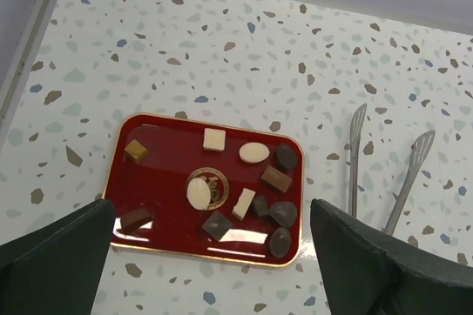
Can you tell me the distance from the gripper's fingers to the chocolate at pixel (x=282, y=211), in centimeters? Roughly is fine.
28 cm
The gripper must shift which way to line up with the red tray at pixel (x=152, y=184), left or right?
left
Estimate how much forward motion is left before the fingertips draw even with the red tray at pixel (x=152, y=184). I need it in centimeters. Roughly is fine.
17 cm
